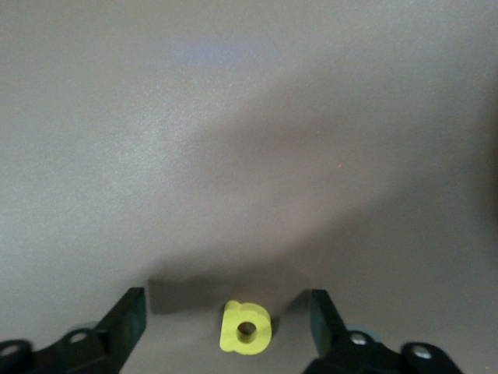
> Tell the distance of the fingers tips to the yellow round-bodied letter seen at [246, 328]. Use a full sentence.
From the fingertips, the distance to the yellow round-bodied letter seen at [246, 328] comes to 1.8 cm.
